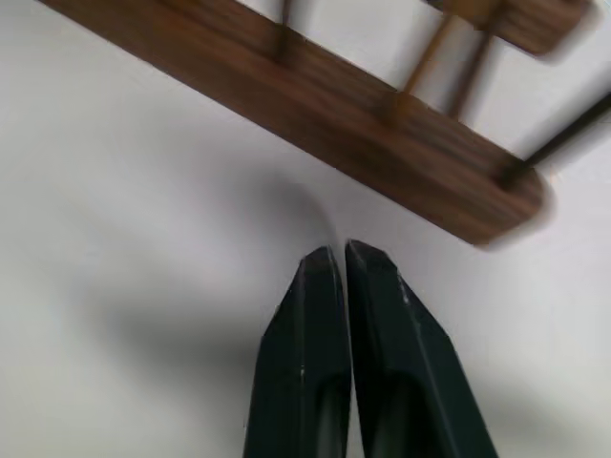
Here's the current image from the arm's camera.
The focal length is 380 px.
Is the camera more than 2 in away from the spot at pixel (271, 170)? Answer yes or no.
yes
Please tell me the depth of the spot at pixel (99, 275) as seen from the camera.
3.8 in
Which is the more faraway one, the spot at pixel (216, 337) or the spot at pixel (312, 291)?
the spot at pixel (216, 337)
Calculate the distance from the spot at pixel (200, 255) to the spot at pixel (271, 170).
1.3 in
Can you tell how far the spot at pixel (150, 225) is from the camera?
4.1 in
